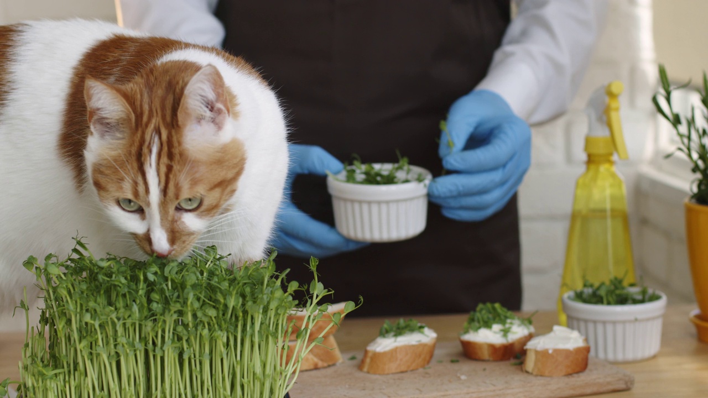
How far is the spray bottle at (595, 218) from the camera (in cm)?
152.3
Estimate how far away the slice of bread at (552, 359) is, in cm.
141.4
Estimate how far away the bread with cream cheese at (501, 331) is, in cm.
146.2
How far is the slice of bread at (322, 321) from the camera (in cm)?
145.7
